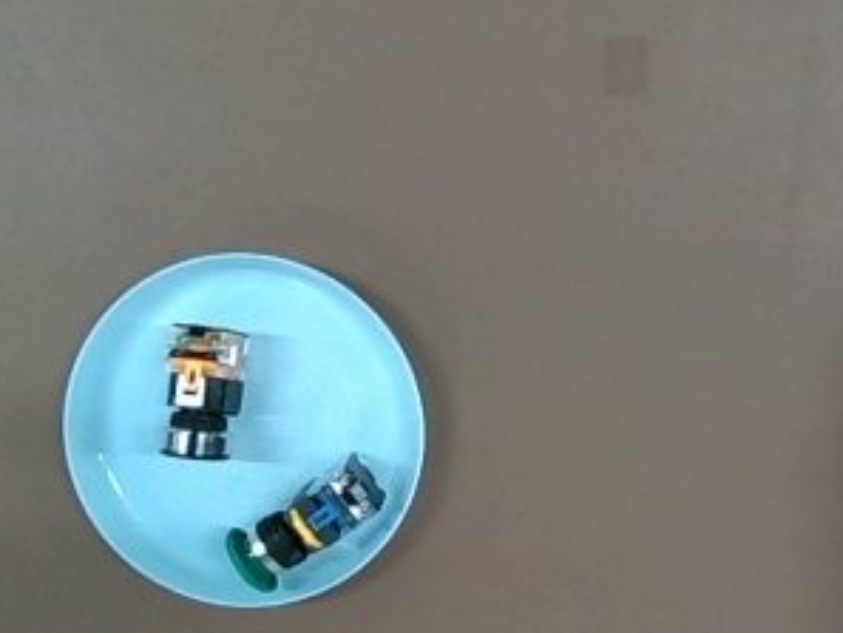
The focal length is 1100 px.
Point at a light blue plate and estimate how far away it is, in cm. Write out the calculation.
Pixel: (333, 387)
Edges: (63, 430), (424, 430)
Apparent size = 424 - 63 = 361 px
Physical size ≈ 18.6 cm
Distance = focal length * physical size / apparent size = 1100 * 18.6 / 361 = 56.7 cm
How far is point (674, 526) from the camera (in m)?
0.594
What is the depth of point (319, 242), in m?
0.573
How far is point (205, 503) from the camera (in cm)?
58.7
